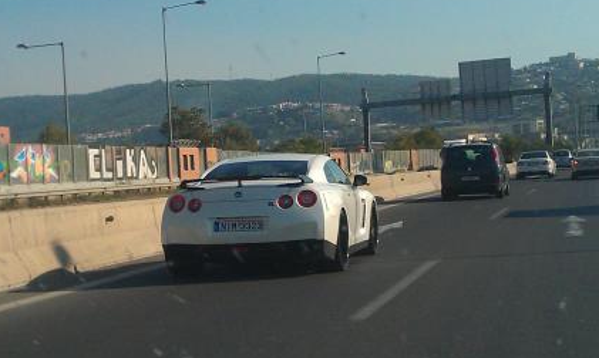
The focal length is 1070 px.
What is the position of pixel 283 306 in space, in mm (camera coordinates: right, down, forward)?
(-151, 1234, 10310)

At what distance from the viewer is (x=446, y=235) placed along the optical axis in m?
19.0

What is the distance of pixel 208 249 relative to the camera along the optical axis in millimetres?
12039

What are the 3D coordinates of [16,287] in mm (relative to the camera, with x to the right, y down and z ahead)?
(-3268, 1256, 12178)

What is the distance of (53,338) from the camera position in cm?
877

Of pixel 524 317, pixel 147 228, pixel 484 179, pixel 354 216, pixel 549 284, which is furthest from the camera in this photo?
pixel 484 179

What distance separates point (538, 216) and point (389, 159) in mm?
45387

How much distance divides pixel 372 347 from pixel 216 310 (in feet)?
8.17

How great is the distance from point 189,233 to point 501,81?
5976 centimetres

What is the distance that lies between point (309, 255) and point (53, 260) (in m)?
3.38

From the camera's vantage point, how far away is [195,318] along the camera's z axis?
9646 millimetres

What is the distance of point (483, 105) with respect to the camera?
7021 centimetres

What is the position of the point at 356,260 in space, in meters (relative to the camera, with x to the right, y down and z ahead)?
(0.78, 1.12, 14.63)

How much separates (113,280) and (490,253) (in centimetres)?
543

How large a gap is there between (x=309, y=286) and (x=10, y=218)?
146 inches

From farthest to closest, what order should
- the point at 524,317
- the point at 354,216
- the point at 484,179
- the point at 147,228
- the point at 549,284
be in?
the point at 484,179 > the point at 147,228 > the point at 354,216 > the point at 549,284 > the point at 524,317

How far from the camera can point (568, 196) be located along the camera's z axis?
32.4 m

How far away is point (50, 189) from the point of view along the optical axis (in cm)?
4848

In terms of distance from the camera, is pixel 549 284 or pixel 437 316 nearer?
pixel 437 316

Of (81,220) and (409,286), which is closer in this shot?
(409,286)

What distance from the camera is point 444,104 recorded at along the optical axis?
71122 mm

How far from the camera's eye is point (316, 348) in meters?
8.02

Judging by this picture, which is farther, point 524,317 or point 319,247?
point 319,247
